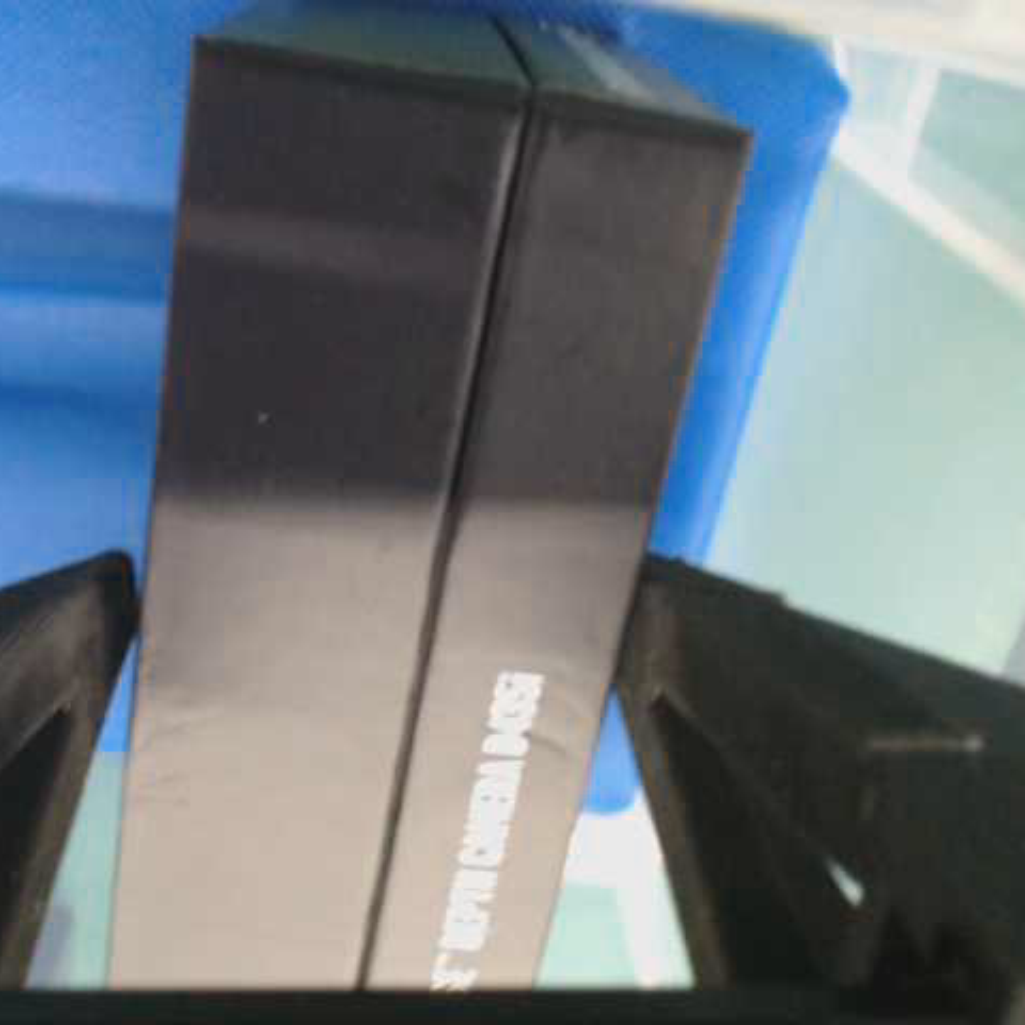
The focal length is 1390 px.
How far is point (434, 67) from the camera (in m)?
0.13
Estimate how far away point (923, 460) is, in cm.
18.0
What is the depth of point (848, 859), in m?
0.10
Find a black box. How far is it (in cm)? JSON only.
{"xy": [355, 133], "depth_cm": 12.8}
